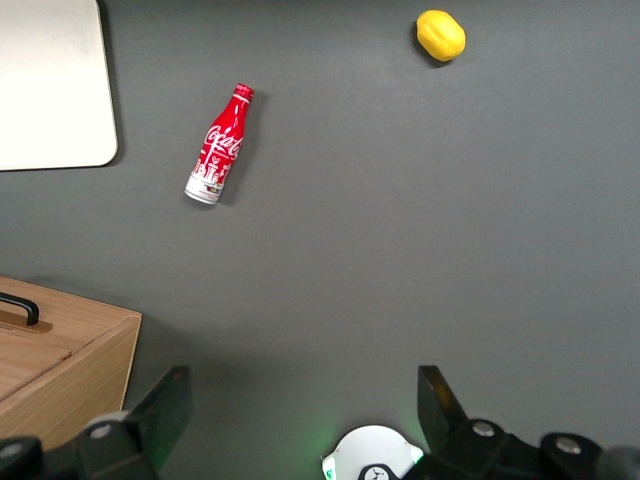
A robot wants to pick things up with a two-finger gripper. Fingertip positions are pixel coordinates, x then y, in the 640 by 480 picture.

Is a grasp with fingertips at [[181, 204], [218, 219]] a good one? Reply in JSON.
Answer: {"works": false, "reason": "misses"}

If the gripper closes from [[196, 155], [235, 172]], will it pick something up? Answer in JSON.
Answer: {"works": true}

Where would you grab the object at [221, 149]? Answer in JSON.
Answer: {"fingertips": [[202, 134], [243, 157]]}

